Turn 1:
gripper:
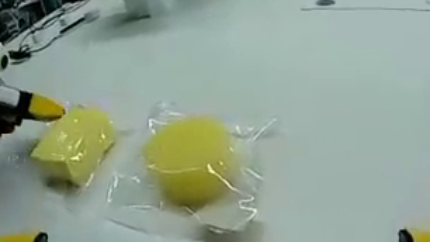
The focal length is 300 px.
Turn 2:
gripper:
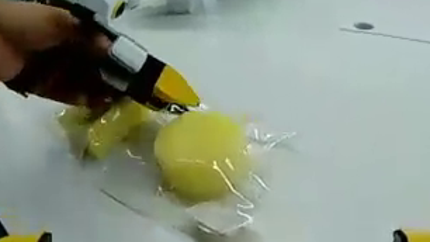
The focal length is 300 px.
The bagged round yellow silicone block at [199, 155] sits 23 centimeters from the camera.
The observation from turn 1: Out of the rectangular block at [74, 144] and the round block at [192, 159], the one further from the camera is the rectangular block.
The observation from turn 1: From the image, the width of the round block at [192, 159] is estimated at 8 centimeters.
